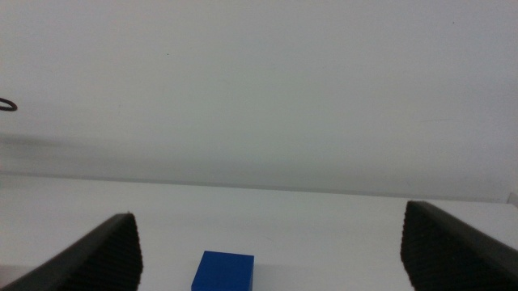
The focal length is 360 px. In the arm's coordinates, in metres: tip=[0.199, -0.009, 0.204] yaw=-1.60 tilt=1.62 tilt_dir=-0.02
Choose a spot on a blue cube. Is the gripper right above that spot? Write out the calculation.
Blue cube: pixel (225, 269)
Going straight down, the gripper lands: below the image
Offset right in the image ≈ -0.027 m
Offset up in the image ≈ 0.215 m
Image right, in the arm's axes = (cos(yaw), sin(yaw)) = (cos(-1.60), sin(-1.60)) = (-0.029, -1.000)
Image up, in the arm's axes = (-sin(yaw), cos(yaw)) = (1.000, -0.029)
Move = offset right × image right + offset up × image up = -0.027 × (-0.029, -1.000) + 0.215 × (1.000, -0.029) = (0.216, 0.021) m
Goal = tip + move = (0.199, -0.009) + (0.216, 0.021) = (0.415, 0.012) m
Length of the move = √(0.216² + 0.021²) = 0.217 m
Lined up (within 0.02 m)? 0.217 ≥ 0.02, so no
